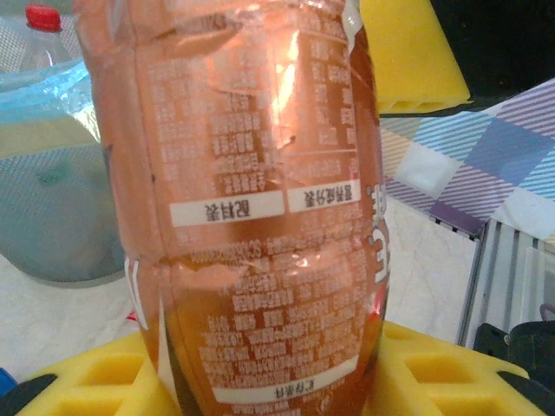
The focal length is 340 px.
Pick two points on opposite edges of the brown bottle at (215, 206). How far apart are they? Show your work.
Actual size ≈ 5.2 cm
Edges: (118, 216), (384, 191)
Size in the image = √((384 - 118)² + (216 - 191)²) = 267 px
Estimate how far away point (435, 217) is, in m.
0.607
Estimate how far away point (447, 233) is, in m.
0.548
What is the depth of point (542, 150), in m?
0.482
